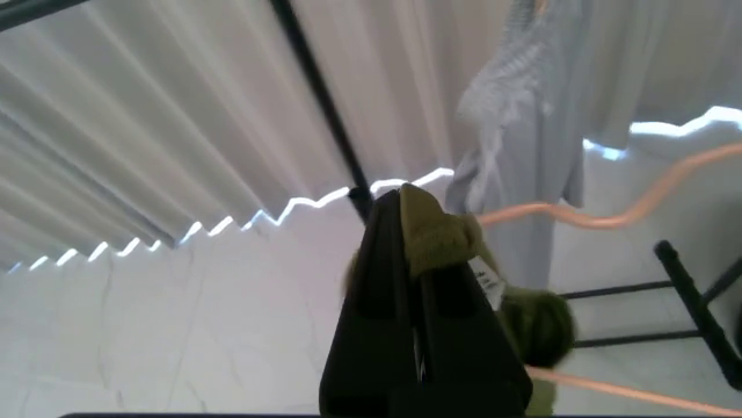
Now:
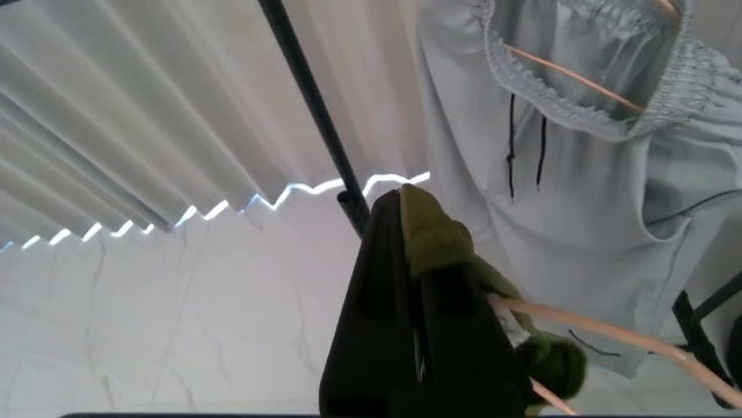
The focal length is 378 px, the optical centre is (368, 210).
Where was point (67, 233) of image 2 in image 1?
[74, 253]
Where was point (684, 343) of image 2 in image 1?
[694, 328]
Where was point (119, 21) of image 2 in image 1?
[125, 41]
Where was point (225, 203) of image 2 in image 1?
[229, 219]
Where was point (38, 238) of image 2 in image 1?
[46, 259]
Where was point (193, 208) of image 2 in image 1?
[197, 224]
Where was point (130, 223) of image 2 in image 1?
[136, 241]
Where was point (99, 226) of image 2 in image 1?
[105, 246]
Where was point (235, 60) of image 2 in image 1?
[237, 74]
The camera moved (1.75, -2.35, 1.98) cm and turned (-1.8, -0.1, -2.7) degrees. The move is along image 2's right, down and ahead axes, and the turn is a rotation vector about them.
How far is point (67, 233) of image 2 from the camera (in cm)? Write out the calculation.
Same point in image 1: (74, 253)
Lens distortion: small
Corrected for the turn = (74, 253) rotated by (1.8, 0.1, 2.7) degrees = (74, 227)
Disparity in x = 74 - 67 = 7 px, too small to triangulate
Depth by eye ≈ 187.2 cm
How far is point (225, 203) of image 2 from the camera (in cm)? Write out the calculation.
Same point in image 1: (229, 219)
Lens distortion: small
Corrected for the turn = (229, 219) rotated by (1.8, 0.1, 2.7) degrees = (230, 201)
Disparity in x = 230 - 225 = 5 px, too small to triangulate
Depth by eye ≈ 168.7 cm
